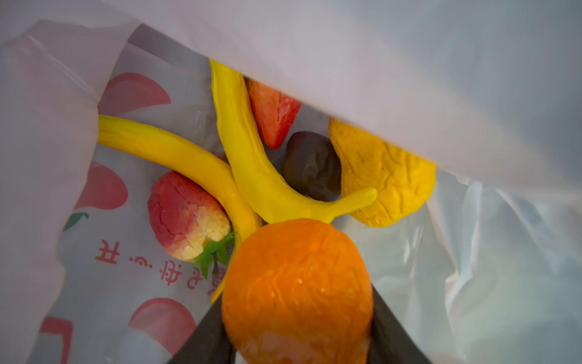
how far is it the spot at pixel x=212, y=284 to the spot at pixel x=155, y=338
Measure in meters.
~0.047 m

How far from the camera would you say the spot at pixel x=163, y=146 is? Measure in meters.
~0.160 m

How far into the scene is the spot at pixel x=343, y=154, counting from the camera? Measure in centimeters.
~13.5 cm

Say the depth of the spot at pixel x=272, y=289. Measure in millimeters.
~64 mm

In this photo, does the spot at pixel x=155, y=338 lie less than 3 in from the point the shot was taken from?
No

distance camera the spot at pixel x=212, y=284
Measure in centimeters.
~17.7 cm

